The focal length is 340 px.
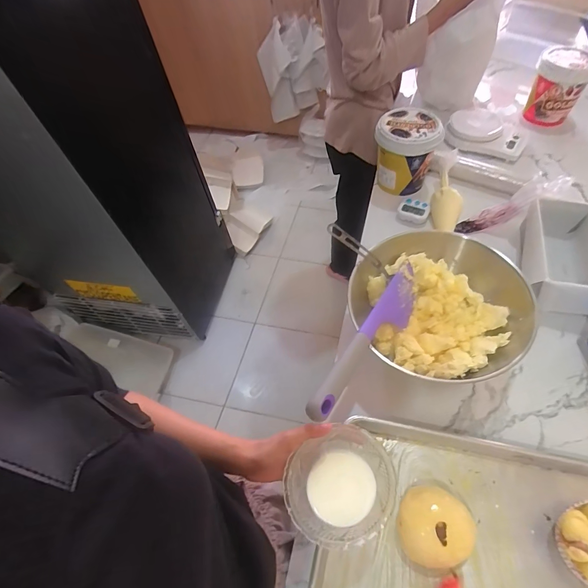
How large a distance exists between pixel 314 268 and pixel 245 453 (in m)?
1.359

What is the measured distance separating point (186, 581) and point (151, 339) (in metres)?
1.384

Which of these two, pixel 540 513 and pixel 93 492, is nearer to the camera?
pixel 93 492

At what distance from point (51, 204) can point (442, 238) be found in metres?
0.965

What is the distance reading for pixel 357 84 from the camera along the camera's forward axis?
799 mm

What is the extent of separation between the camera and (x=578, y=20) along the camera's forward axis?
118.1cm

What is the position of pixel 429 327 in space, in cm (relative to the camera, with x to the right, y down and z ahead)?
(20.9, 5.4, 49.2)

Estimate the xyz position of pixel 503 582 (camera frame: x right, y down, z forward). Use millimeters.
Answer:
(247, 340, 340)

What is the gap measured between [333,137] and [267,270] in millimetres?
843

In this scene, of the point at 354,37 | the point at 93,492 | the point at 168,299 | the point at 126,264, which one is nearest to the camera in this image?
the point at 93,492

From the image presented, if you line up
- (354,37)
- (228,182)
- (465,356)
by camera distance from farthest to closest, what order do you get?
(228,182), (354,37), (465,356)

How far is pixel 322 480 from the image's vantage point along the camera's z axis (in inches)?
14.84

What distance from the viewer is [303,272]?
1677 millimetres

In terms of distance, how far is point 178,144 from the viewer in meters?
1.344

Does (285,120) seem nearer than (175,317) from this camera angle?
No

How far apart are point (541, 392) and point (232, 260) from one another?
1.399 metres

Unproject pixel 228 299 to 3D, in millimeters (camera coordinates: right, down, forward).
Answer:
(-294, 39, 1605)

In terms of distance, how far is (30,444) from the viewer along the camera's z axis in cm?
18.2

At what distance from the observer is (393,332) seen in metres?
0.489

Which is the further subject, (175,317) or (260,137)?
(260,137)

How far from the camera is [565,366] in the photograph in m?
0.479

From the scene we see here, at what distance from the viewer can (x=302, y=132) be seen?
2048 mm

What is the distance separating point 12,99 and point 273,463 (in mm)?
826
